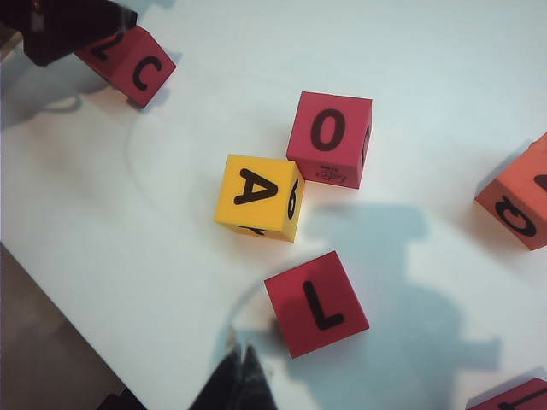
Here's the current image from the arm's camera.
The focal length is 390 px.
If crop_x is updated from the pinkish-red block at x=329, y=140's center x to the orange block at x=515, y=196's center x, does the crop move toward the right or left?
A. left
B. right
B
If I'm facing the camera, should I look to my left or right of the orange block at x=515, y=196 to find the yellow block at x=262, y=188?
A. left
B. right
B
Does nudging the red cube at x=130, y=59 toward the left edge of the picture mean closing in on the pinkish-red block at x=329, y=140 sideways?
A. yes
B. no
B
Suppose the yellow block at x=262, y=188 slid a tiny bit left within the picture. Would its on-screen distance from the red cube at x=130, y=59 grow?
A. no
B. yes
A
